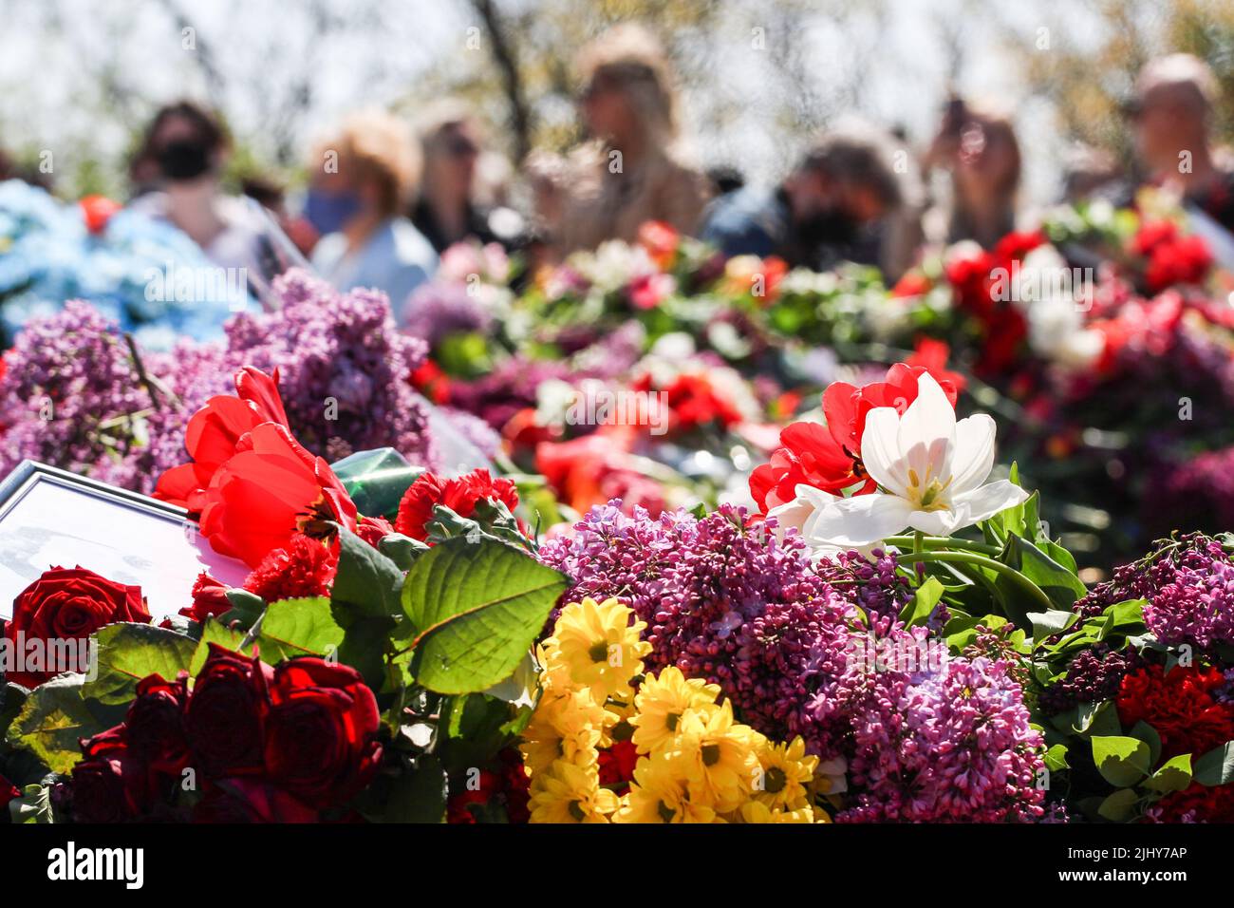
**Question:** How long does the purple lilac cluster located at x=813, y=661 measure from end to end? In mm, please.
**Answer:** My estimate is 201 millimetres.

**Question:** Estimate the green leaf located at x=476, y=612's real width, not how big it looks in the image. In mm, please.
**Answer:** I'd say 59 millimetres.

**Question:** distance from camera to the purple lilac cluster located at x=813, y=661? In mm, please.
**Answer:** The depth is 769 millimetres.

